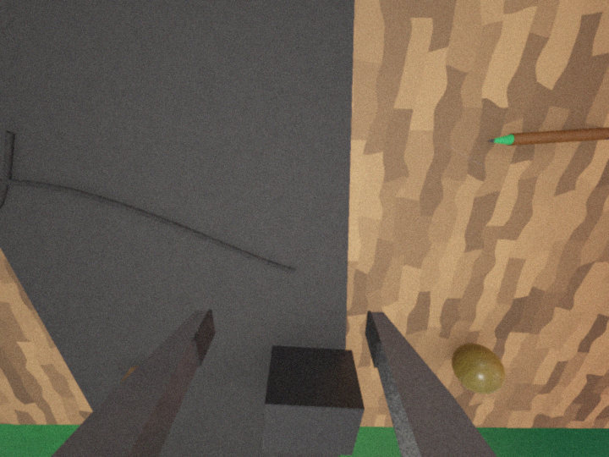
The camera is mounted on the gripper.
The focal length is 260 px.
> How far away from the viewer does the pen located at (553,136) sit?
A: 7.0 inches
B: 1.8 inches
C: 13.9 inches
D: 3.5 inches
A: 7.0 inches
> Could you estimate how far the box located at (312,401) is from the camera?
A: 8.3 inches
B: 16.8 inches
A: 8.3 inches
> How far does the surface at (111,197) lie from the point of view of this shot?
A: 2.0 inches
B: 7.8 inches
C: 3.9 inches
B: 7.8 inches
